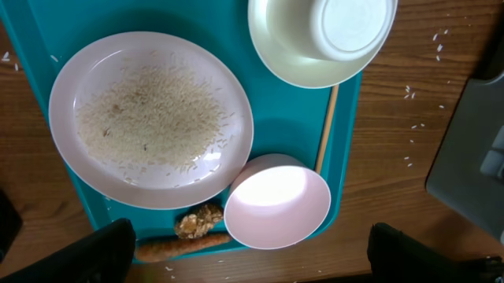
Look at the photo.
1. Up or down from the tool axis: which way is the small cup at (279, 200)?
Down.
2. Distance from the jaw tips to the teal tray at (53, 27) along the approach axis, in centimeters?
About 16 centimeters.
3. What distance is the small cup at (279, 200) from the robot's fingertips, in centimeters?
About 24 centimeters.
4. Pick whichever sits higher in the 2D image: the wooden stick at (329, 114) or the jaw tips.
The wooden stick at (329, 114).
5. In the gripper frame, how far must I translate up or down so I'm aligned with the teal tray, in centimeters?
Up by 7 centimeters.
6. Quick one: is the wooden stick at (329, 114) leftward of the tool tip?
No.
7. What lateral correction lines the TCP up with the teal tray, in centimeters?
Left by 17 centimeters.
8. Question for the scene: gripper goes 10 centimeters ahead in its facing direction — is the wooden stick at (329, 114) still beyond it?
Yes.
